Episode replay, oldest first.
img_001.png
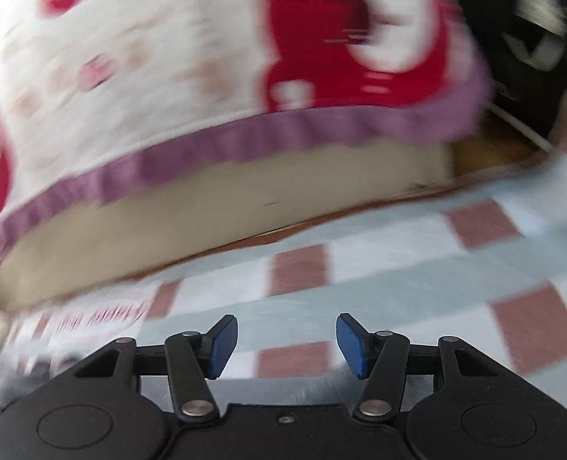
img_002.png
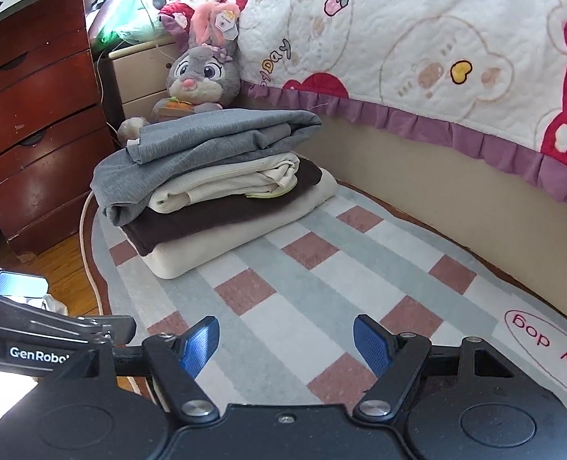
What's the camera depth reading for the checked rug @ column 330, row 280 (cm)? The distance from the camera to the checked rug @ column 330, row 280 is 41.6 cm.
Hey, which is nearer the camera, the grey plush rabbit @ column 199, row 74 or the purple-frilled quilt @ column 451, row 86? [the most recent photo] The nearer to the camera, of the grey plush rabbit @ column 199, row 74 and the purple-frilled quilt @ column 451, row 86, is the purple-frilled quilt.
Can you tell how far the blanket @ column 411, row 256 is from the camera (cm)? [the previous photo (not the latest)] Seen from the camera, the blanket @ column 411, row 256 lies at a depth of 25.7 cm.
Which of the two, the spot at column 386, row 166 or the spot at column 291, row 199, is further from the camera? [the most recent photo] For the spot at column 386, row 166 versus the spot at column 291, row 199, the deeper object is the spot at column 386, row 166.
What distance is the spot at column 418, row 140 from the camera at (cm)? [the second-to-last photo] The distance from the camera to the spot at column 418, row 140 is 25.1 cm.
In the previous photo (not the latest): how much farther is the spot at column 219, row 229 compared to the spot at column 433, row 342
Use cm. Along the optical axis, the spot at column 219, row 229 is offset behind the spot at column 433, row 342 by 19.2 cm.
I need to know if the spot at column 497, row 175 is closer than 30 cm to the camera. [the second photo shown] No.
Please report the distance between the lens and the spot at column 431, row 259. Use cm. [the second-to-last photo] The range from the camera to the spot at column 431, row 259 is 24.4 cm.
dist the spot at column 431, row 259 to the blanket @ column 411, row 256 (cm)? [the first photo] The distance of the spot at column 431, row 259 from the blanket @ column 411, row 256 is about 1.9 cm.
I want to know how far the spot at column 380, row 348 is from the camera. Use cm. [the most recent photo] The estimated depth of the spot at column 380, row 348 from the camera is 9.4 cm.
